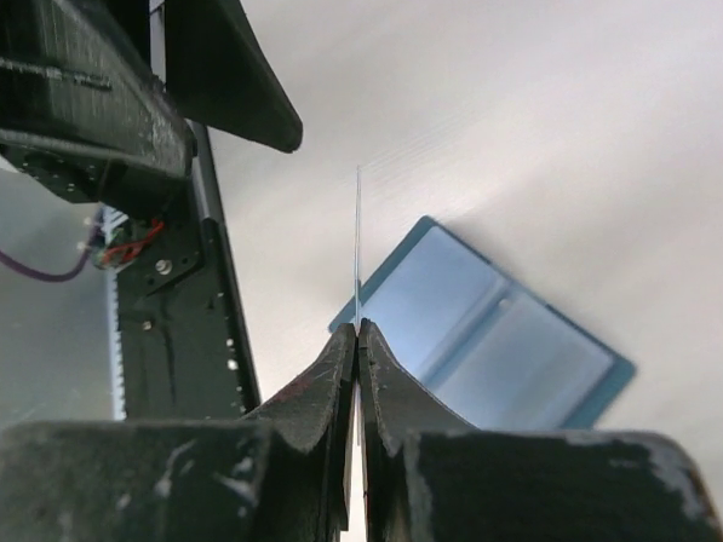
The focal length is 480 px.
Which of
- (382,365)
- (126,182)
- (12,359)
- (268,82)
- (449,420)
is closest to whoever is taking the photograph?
(449,420)

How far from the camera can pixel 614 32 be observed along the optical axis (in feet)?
1.041

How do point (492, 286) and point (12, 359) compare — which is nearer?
point (492, 286)

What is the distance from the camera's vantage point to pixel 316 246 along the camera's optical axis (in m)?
0.369

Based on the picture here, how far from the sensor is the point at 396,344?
0.974ft

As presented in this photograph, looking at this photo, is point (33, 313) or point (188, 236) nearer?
point (188, 236)

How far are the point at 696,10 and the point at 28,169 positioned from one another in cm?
47.6

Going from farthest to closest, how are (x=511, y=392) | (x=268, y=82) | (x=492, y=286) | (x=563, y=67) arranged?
(x=563, y=67) > (x=492, y=286) > (x=511, y=392) > (x=268, y=82)

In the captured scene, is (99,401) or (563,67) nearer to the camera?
(563,67)

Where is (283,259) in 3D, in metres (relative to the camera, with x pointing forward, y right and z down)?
(0.379, -0.061, -0.009)

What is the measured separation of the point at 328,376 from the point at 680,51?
32.8cm

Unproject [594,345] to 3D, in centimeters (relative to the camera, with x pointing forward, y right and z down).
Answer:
(25.3, 12.6, 4.0)

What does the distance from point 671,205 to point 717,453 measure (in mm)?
133

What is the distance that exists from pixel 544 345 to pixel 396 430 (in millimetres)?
216

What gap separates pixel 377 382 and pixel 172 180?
1.314 ft

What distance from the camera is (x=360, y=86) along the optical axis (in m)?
0.406

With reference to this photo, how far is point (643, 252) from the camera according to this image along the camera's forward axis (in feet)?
0.865

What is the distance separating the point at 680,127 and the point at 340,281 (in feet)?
0.778

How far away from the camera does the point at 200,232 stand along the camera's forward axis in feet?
1.376

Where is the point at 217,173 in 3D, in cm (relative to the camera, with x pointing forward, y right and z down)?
(45.2, -13.7, -9.2)

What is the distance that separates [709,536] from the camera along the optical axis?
0.097 ft

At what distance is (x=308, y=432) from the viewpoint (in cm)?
7.0

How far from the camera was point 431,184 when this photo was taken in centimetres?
34.1
